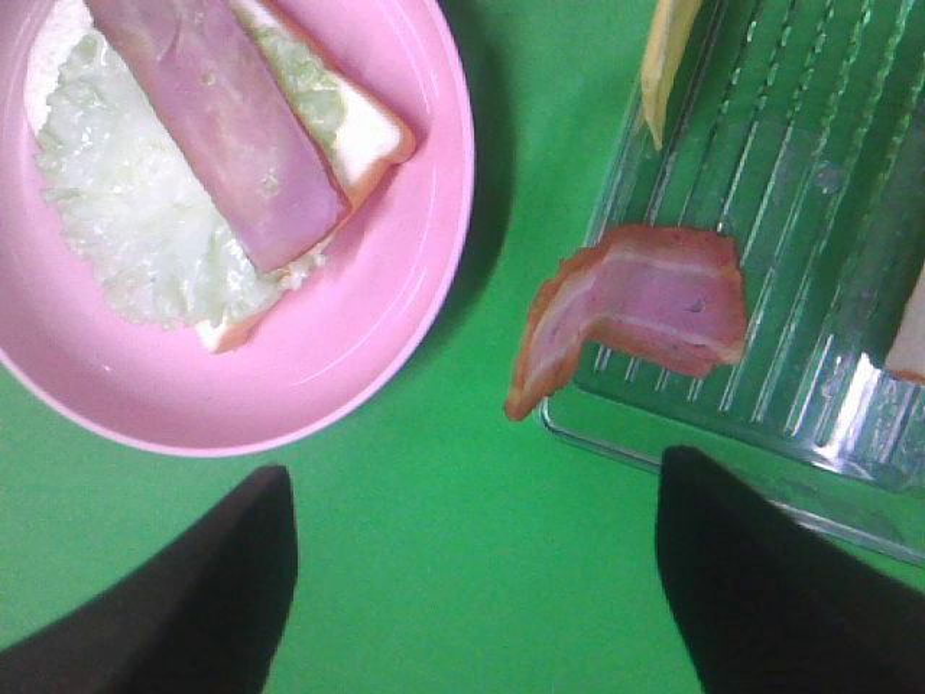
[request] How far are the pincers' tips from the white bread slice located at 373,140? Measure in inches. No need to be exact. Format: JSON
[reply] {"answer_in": 6}
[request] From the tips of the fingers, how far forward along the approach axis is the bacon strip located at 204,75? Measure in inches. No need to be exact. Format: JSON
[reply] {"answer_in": 7}
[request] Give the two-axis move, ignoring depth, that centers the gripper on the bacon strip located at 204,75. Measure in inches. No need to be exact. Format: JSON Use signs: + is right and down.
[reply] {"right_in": -3, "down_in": -2}
